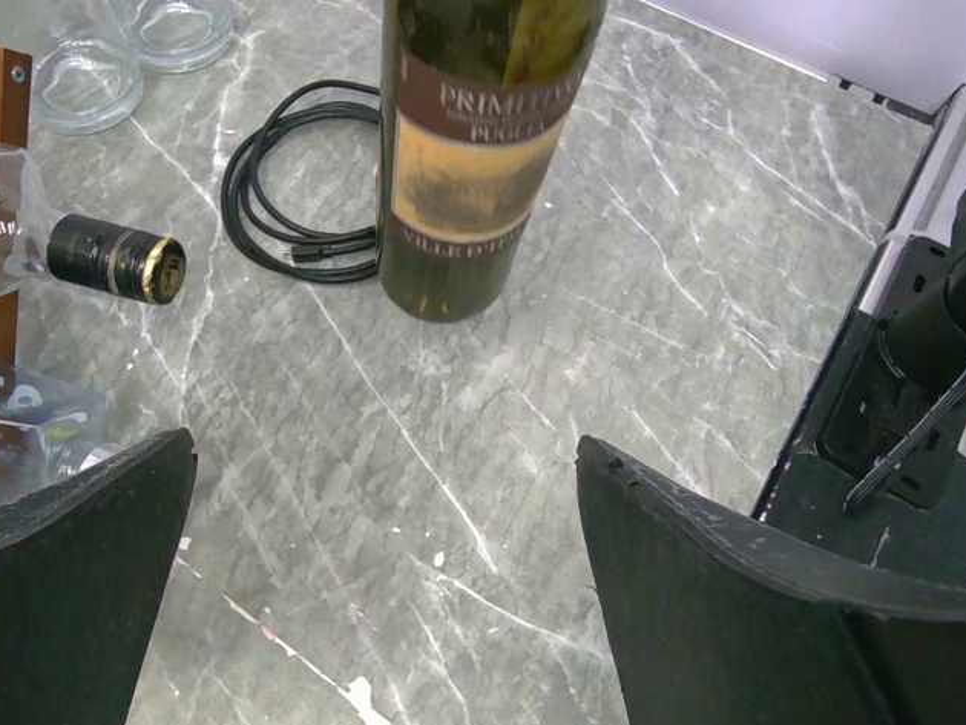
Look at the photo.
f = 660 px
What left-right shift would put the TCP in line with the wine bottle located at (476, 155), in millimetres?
29 millimetres to the right
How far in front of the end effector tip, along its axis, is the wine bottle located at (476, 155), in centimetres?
~13.4 centimetres
